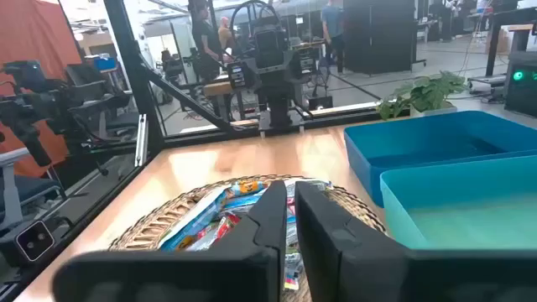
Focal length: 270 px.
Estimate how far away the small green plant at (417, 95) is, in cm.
56.7
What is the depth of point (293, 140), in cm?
70.7
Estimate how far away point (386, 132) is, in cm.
52.8
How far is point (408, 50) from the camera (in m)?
5.000
